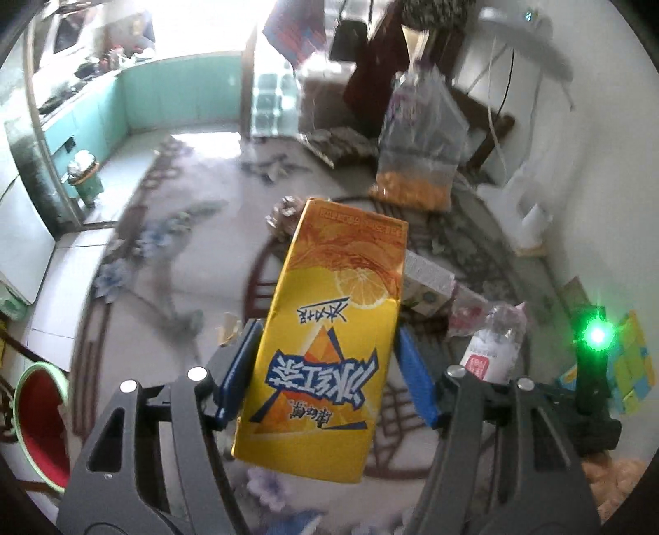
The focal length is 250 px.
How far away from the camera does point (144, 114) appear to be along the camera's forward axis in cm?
171.6

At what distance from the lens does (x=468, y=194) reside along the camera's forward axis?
53.1cm

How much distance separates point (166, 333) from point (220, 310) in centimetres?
7.0

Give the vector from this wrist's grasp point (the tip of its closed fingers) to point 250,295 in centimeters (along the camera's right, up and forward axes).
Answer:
(-8.9, -0.8, 14.9)

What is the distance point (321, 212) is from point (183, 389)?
103 mm

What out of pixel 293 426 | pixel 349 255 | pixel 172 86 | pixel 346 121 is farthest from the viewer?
pixel 172 86

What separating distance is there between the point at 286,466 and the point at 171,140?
62.2cm

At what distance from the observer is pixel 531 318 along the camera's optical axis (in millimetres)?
338

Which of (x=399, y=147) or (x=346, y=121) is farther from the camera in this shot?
(x=346, y=121)

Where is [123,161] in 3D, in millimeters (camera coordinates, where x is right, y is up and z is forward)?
(-1768, 834, 1527)

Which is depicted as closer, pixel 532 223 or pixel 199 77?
pixel 532 223

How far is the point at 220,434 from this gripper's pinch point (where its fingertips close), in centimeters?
17.3

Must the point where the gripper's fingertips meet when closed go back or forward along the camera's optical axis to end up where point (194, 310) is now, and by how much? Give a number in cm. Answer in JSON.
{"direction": "forward", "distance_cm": 12.2}

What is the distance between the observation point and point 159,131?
6.138 ft

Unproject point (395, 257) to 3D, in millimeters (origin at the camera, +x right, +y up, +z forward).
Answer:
(34, 0, 127)

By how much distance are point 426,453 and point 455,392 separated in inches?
8.61

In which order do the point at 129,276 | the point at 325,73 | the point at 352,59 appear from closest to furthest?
the point at 129,276, the point at 352,59, the point at 325,73

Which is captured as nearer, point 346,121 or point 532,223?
point 532,223

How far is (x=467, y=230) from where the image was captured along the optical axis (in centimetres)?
44.0

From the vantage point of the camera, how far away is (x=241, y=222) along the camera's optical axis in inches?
13.52

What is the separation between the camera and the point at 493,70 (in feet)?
1.703

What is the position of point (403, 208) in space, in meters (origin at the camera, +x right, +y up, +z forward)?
(0.134, 0.089, 0.435)

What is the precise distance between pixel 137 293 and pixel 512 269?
0.616 meters

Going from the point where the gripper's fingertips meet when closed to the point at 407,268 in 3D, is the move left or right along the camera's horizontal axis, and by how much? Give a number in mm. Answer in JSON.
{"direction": "right", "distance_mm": 89}

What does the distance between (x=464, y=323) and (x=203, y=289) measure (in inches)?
12.47

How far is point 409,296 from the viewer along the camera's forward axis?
29.1 cm

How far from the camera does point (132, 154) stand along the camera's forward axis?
62.94 inches
